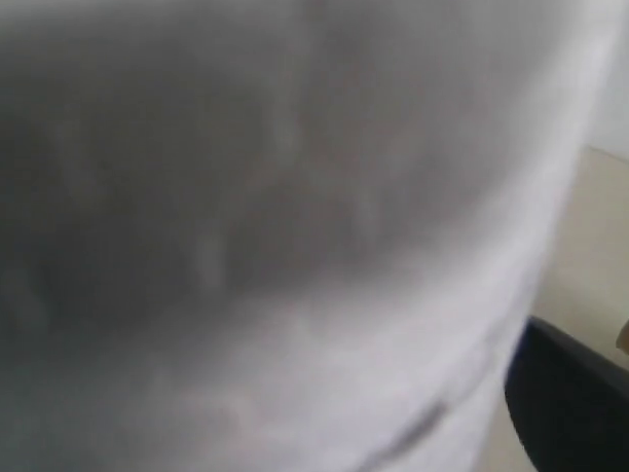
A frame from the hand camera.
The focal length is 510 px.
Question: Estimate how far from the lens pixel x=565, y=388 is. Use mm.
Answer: Around 99 mm.

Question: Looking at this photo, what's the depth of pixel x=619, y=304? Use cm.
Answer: Around 32.5 cm.

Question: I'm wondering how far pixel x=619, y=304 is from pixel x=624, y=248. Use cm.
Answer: Around 5.7 cm.

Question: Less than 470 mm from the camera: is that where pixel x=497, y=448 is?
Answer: Yes.

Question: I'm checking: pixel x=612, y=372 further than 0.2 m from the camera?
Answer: No.

